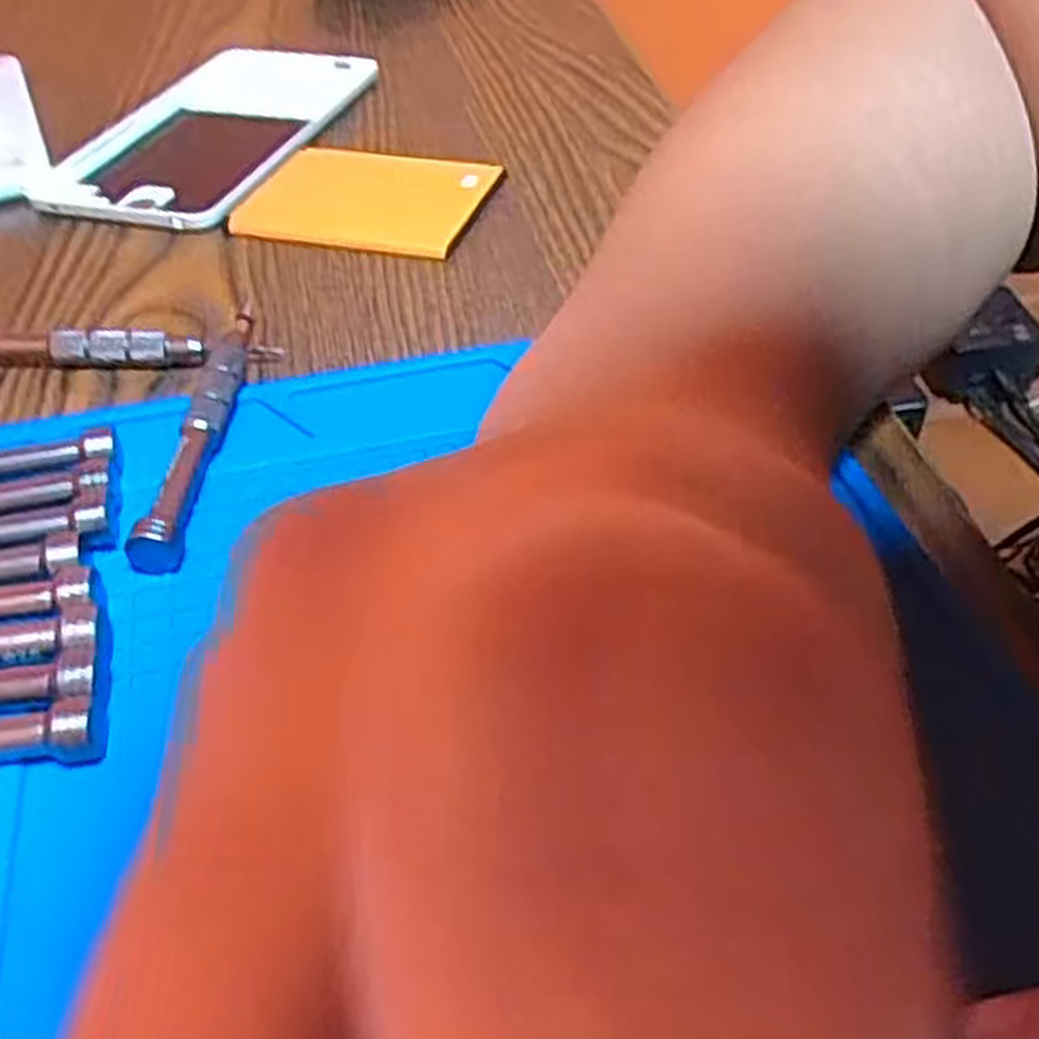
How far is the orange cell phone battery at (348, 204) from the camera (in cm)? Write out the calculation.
Edges: (228, 228), (503, 169)
Actual span across the line of sight ≈ 9.9 cm
Span in the image = √((503 - 228)² + (228 - 169)²) = 281 px
Focal length ≈ 1030 px
Depth = focal length × actual span / span in the image = 1030 × 9.9 / 281 = 36.3 cm
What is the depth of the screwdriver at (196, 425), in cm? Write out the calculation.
Edges: (250, 306), (148, 542)
Actual span across the line of sight ≈ 6.5 cm
Span in the image = √((250 - 148)² + (542 - 306)²) = 257 px
Depth = focal length × actual span / span in the image = 1030 × 6.5 / 257 = 26.1 cm
